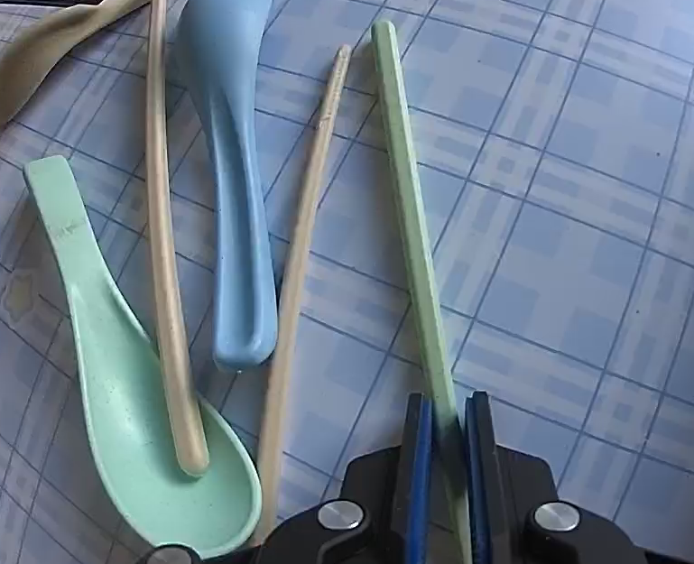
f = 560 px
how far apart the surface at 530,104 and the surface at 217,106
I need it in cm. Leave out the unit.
9.2
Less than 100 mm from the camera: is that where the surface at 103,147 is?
No.
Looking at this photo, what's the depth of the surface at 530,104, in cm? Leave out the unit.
14.7
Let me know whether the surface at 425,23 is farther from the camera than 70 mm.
Yes.
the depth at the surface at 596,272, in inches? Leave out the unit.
5.1
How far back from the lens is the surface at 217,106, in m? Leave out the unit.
0.158
